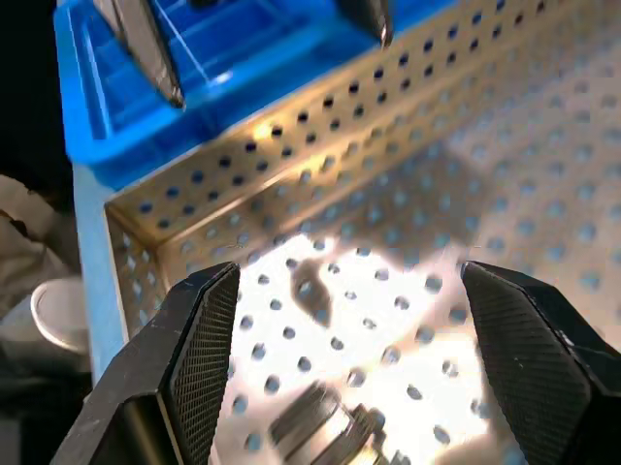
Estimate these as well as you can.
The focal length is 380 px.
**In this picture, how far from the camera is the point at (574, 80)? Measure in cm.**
That's 19.0 cm.

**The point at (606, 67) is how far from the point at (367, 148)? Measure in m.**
Just about 0.125 m.

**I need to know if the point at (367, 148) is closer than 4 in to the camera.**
no

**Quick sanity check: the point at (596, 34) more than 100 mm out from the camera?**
yes

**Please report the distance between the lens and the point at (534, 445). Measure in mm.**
I'd say 70 mm.

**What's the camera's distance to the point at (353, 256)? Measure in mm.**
The point at (353, 256) sits about 174 mm away.

